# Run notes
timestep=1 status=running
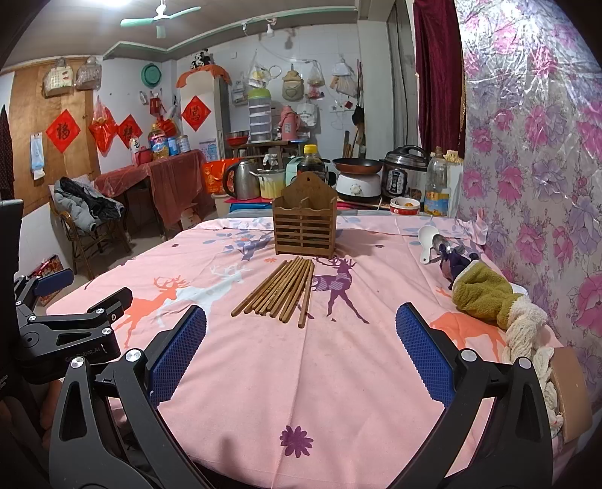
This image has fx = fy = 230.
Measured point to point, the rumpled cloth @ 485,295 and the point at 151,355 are 41.6cm apart.
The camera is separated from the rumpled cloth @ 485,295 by 27.9cm.
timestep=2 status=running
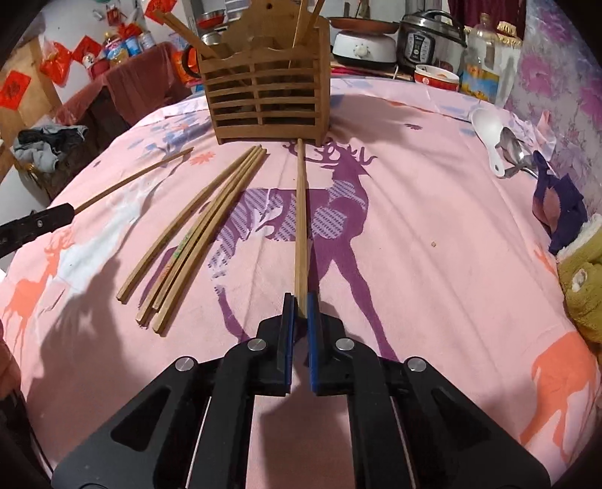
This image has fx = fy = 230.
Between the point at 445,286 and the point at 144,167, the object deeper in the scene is the point at 144,167.
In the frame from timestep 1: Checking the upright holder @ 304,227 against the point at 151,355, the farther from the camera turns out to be the upright holder @ 304,227.
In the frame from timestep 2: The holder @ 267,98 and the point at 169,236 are 17.7cm apart.
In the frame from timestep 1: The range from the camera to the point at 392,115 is 200.8cm.
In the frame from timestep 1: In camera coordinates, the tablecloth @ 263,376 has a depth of 23.7cm.
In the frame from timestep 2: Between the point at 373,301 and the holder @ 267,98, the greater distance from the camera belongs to the holder @ 267,98.
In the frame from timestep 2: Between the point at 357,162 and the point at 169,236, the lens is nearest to the point at 169,236.
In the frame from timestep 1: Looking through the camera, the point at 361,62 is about 181.3cm away.
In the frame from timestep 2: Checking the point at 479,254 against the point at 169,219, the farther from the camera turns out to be the point at 169,219.
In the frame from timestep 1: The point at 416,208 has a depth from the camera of 77.7cm.
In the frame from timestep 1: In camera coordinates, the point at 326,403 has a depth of 20.1cm.
